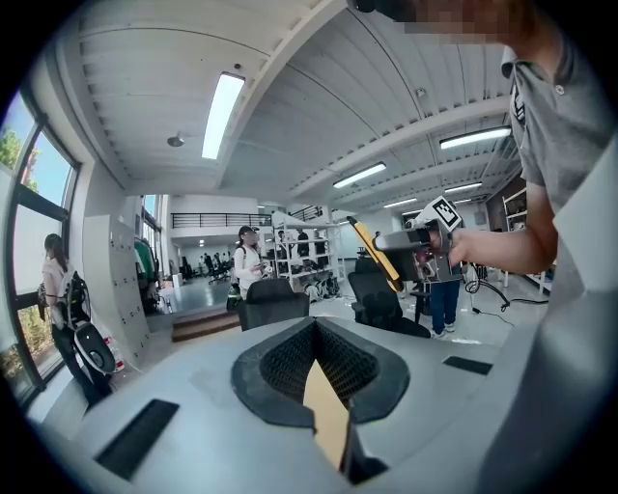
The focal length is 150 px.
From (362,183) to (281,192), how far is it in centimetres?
240.5

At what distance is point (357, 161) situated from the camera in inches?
99.60

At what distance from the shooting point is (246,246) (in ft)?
5.96

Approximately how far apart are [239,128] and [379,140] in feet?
7.16

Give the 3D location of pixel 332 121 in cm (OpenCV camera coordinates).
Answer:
(28.8, -175.1, 169.4)

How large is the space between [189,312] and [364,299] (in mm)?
3446

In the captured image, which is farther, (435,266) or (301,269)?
(301,269)

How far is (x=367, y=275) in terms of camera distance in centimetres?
159.3

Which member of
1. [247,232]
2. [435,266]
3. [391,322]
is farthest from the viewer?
[247,232]

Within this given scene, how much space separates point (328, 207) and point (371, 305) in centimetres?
415.6

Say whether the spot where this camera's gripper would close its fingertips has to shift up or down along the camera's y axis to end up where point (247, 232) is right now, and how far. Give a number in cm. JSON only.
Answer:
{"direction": "up", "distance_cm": 21.8}

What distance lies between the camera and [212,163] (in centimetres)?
213.6

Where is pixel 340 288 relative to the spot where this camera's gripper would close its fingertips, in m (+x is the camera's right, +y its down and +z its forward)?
(0.828, 1.242, 4.096)

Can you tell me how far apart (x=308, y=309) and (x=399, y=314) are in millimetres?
1060

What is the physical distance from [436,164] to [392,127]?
2.19 m

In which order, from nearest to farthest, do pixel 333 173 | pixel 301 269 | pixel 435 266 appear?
pixel 435 266 → pixel 333 173 → pixel 301 269

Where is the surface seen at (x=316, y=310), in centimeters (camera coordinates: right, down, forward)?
(8.3, 137.4, 289.8)

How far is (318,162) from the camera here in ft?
9.11

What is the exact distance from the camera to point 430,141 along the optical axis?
198.0cm

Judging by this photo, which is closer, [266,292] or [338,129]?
[266,292]

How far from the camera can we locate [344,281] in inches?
188.04

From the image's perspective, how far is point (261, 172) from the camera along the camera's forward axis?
9.254 ft

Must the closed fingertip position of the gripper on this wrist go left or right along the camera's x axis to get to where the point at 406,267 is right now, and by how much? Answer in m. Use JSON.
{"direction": "right", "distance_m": 0.173}

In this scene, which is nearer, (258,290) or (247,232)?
(258,290)

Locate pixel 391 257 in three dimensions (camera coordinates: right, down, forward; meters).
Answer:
(0.150, 0.024, 0.257)

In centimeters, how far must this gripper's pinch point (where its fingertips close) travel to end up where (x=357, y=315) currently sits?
156.1

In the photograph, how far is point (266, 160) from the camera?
96.58 inches
